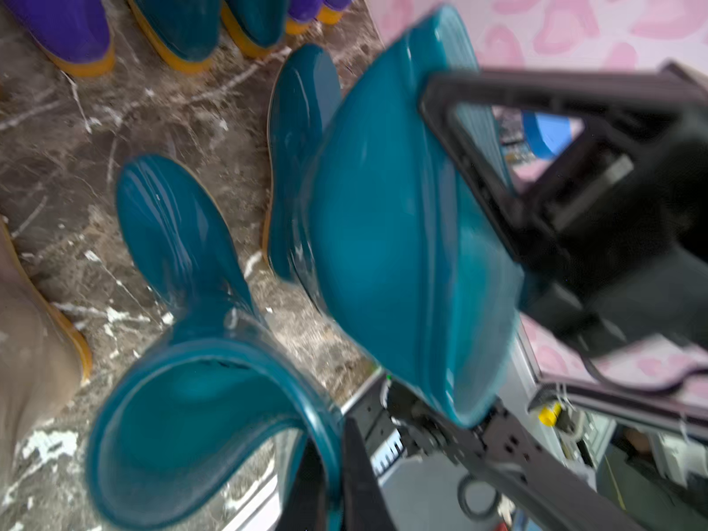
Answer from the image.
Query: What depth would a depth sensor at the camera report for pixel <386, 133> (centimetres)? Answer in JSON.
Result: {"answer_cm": 13.3}
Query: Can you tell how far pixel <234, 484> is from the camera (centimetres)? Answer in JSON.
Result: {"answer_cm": 32.8}
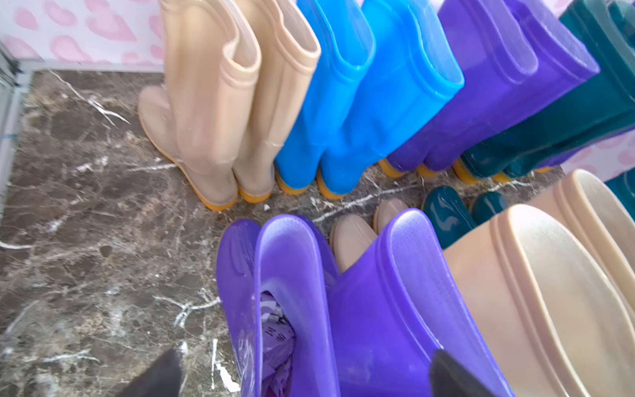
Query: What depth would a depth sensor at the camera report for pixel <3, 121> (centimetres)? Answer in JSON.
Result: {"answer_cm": 40.2}
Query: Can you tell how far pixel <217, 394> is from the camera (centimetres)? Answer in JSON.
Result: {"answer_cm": 32.3}
